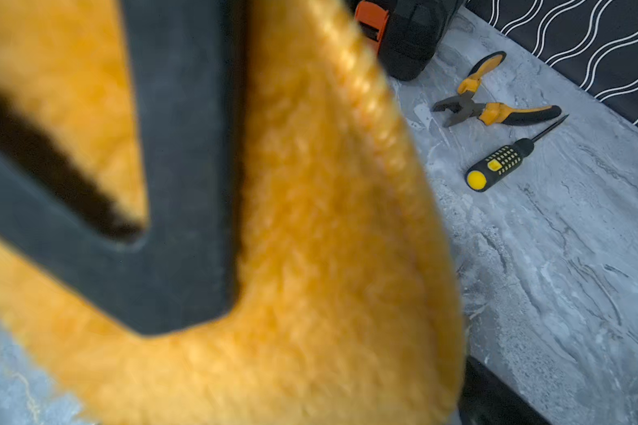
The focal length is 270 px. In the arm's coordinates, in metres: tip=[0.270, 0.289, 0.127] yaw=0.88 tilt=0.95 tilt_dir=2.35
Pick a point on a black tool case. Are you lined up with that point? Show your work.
Black tool case: at (423, 5)
Where the gripper would land if lowered straight down: (304, 373)
Gap right in the image ≈ 0.101 m
Gap up in the image ≈ 0.309 m
Image right, in the arm's axes = (cos(yaw), sin(yaw)) = (cos(0.88), sin(0.88)) = (0.637, 0.771)
Image up, in the arm's axes = (-sin(yaw), cos(yaw)) = (-0.771, 0.637)
Move = gap right × image right + gap up × image up = 0.101 × (0.637, 0.771) + 0.309 × (-0.771, 0.637) = (-0.174, 0.275) m
Goal = tip + move = (0.270, 0.289) + (-0.174, 0.275) = (0.096, 0.564) m
Distance to move = √((-0.174)² + 0.275²) = 0.325 m
Lined up (within 0.02 m)? 0.325 ≥ 0.02, so no
